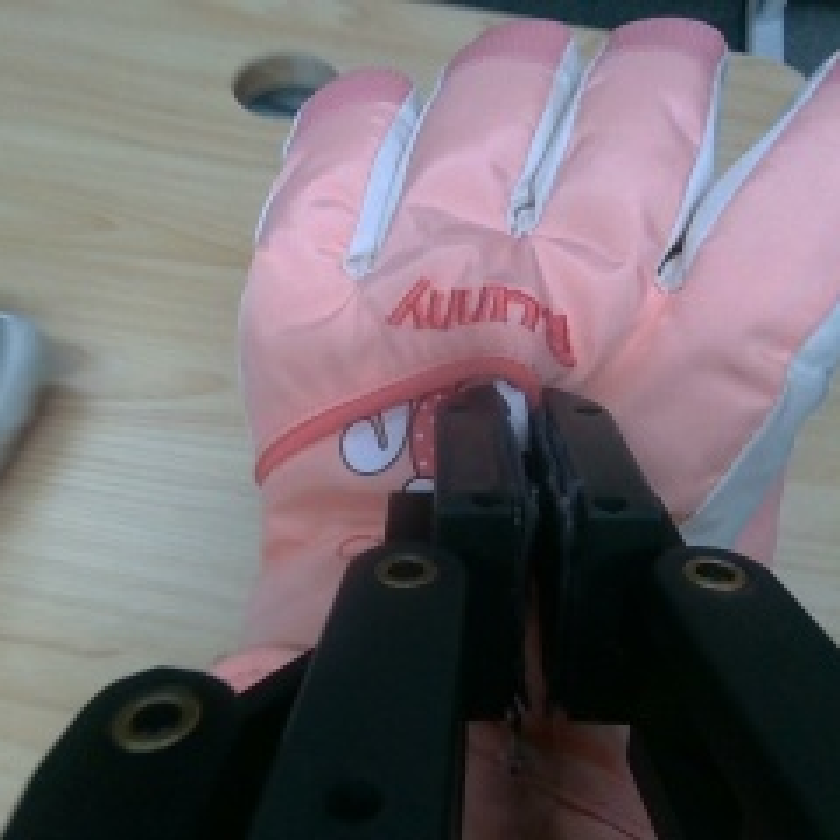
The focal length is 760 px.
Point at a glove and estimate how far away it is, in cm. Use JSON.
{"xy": [505, 236], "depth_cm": 14.4}
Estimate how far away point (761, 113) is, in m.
0.364
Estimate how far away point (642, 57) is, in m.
0.161
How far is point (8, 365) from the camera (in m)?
0.227
